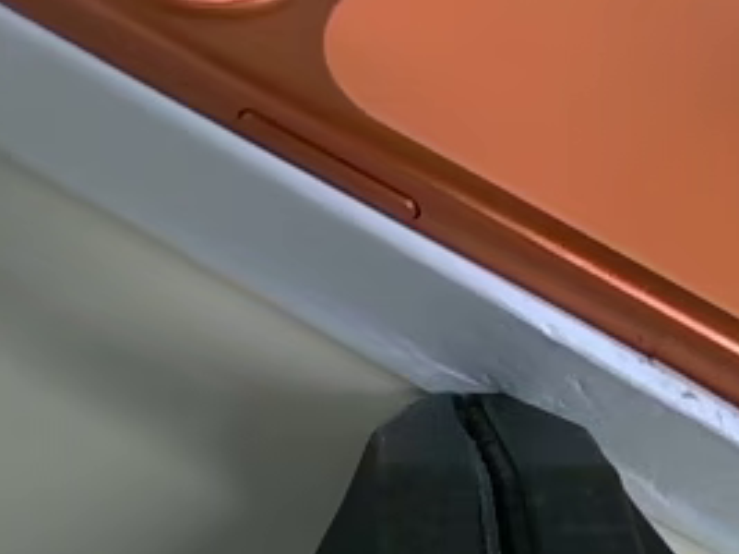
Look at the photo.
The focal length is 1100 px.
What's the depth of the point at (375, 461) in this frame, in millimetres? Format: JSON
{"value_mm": 78}
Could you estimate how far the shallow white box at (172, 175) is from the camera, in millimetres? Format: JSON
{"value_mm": 93}
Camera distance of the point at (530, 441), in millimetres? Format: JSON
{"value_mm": 81}
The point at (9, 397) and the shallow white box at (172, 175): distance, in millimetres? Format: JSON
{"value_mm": 24}
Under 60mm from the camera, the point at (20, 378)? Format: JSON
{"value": false}
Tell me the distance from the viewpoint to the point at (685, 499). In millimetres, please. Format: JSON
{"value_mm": 95}
